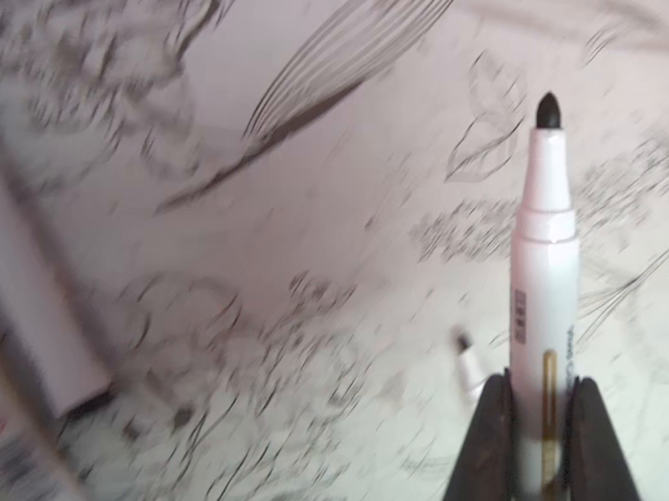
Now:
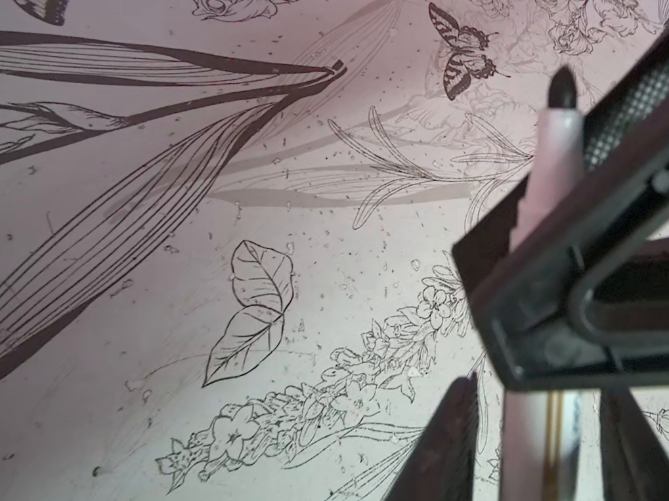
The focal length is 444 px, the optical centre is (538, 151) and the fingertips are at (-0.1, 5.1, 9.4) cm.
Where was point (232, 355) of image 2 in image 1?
[470, 158]
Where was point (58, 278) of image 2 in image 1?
[340, 53]
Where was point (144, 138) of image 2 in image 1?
out of view
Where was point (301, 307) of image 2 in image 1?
[529, 130]
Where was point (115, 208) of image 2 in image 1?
out of view
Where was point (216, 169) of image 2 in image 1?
out of view
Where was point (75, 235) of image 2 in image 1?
[352, 17]
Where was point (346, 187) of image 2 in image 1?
[575, 20]
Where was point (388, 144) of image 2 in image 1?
out of view
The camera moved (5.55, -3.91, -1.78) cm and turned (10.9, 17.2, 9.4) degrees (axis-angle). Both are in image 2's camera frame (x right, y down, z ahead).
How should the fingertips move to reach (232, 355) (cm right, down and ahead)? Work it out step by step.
Same point in image 1: (470, 158)
Lens distortion: small
Corrected for the turn = (470, 158) rotated by (-10.9, -17.2, -9.4) degrees = (329, 274)
Parallax in x = 329 - 232 = 97 px
Pixels from centre = 329 - 538 = -209 px
Depth = (focal length × move right - pixels from centre × move ahead) / parallax = (444 × 5.55 - (-209) × (-1.78)) / 97 = (2464.2 - 372.02) / 97 = 2092.18 / 97 = 21.6 cm
Right of the camera ≈ -14.9 cm
Down from the camera ≈ 9.3 cm
From the fingertips = (right, down, depth) - fingertips = (-14.9, 9.3, 21.6) - (-0.1, 5.1, 9.4) = (-14.8, 4.2, 12.2) cm
Would the fingertips close on that exact spot? no
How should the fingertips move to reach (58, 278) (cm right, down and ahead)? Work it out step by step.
Same point in image 1: (340, 53)
Lens distortion: small, but non-square pixels can throw off triangulation
Depth ≈ 19.8 cm
Right of the camera ≈ -21.5 cm
Down from the camera ≈ 5.4 cm
From the fingertips = (right, down, depth) - fingertips = (-21.5, 5.4, 19.8) - (-0.1, 5.1, 9.4) = (-21.4, 0.3, 10.4) cm
Would the fingertips close on that exact spot? no
